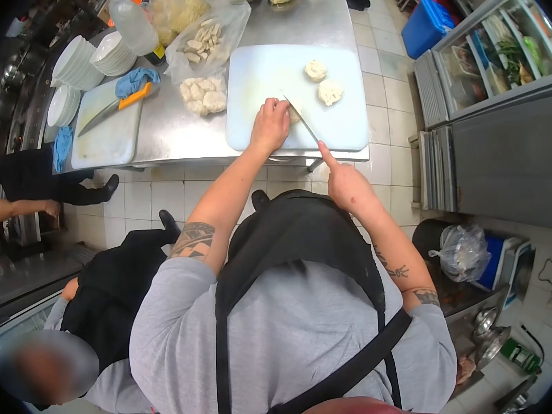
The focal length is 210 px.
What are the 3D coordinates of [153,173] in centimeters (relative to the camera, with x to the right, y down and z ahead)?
(-91.0, -24.4, 136.7)

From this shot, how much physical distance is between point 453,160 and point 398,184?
48.2 centimetres

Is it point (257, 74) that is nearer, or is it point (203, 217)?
point (203, 217)

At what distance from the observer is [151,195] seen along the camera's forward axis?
137.8cm

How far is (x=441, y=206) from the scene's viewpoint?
1017 millimetres

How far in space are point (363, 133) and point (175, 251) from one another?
531mm

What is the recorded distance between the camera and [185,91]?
473 millimetres

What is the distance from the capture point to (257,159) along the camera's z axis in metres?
0.467

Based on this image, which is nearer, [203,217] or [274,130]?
[203,217]

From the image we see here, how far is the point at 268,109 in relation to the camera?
0.469 meters

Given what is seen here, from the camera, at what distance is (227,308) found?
189mm

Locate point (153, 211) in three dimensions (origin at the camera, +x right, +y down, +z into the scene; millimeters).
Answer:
(-906, 33, 1379)

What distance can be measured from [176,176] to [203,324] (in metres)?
1.415

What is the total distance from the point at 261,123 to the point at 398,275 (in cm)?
44.9

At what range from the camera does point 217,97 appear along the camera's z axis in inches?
19.97

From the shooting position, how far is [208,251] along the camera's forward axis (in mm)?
287

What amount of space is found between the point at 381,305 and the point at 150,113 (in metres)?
0.747

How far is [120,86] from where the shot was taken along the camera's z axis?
18.94 inches

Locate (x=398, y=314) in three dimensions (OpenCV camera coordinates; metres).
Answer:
(0.157, 0.140, 0.214)

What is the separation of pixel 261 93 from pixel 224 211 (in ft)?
1.166
